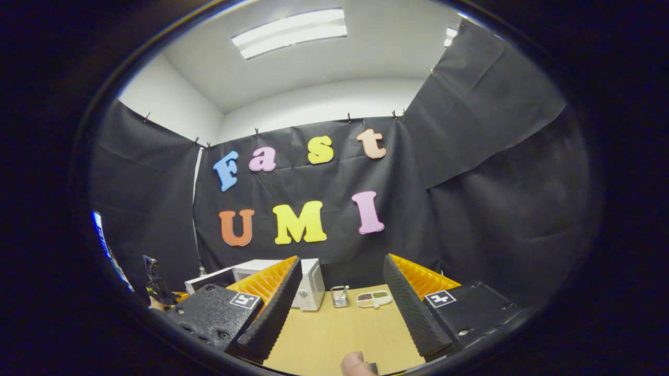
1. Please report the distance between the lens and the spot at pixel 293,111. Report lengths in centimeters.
It's 168.8cm away.
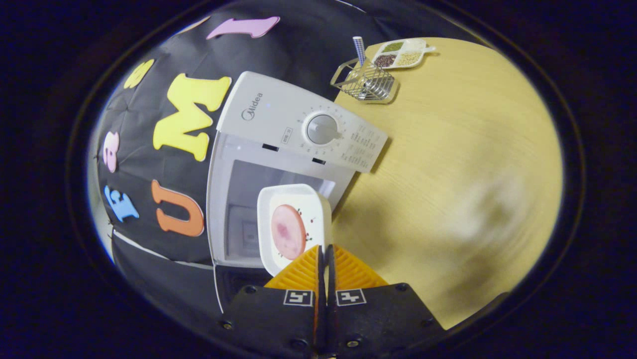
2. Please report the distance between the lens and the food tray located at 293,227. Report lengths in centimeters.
It's 19.3cm away.
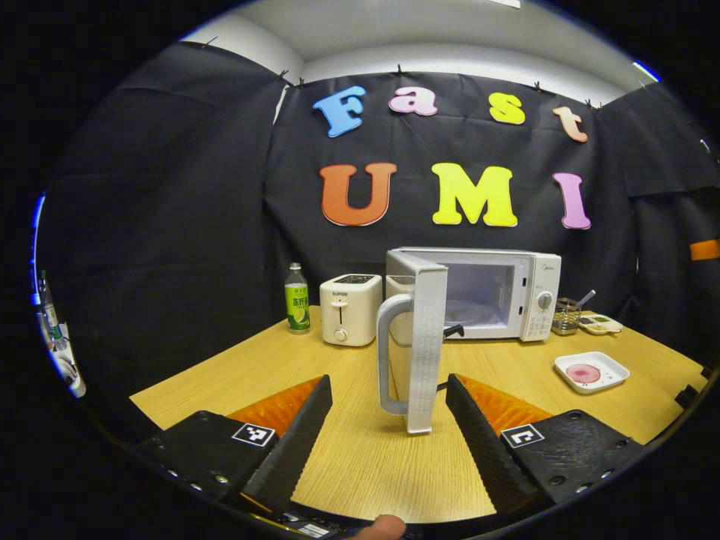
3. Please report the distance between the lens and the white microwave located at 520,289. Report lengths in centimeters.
It's 43.9cm away.
